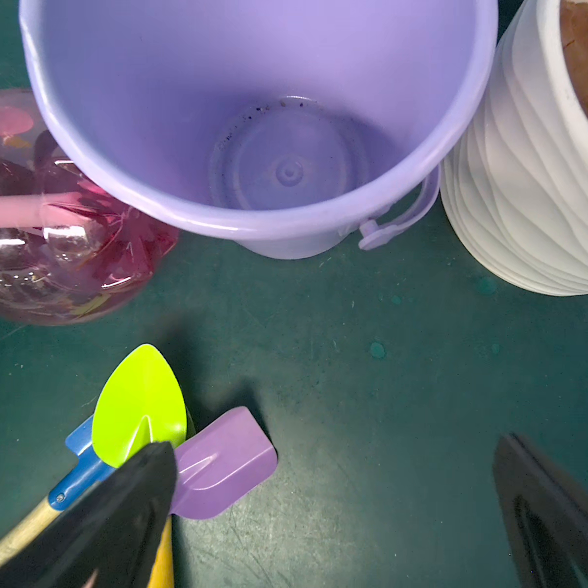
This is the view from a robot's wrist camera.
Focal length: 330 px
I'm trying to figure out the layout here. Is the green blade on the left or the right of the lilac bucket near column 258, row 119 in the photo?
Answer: left
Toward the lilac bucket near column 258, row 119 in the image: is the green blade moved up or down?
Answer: up
